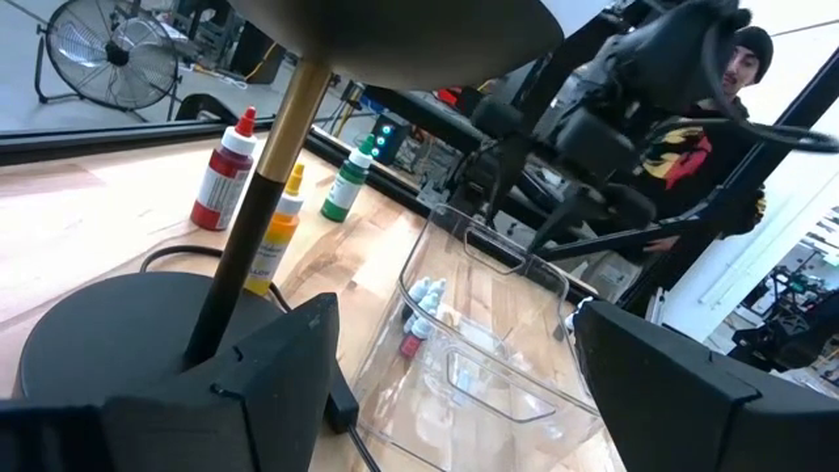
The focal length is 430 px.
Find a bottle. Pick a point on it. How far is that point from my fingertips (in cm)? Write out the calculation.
Where the fingertips would meet: at (462, 315), depth ~ 11.0 cm
Bottle: at (231, 161), depth ~ 39.1 cm
Forward = object depth - fingertip depth = 39.1 - 11.0 = 28.1 cm
Right of the fingertips ~ -18.8 cm
Down from the fingertips ~ -9.2 cm
Total distance = sqrt(forward**2 + right**2 + down**2) = sqrt(28.1**2 + (-18.8)**2 + (-9.2)**2) = 35.0 cm
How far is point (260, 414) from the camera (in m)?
0.064
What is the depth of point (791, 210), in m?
2.318
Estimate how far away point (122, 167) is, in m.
0.435
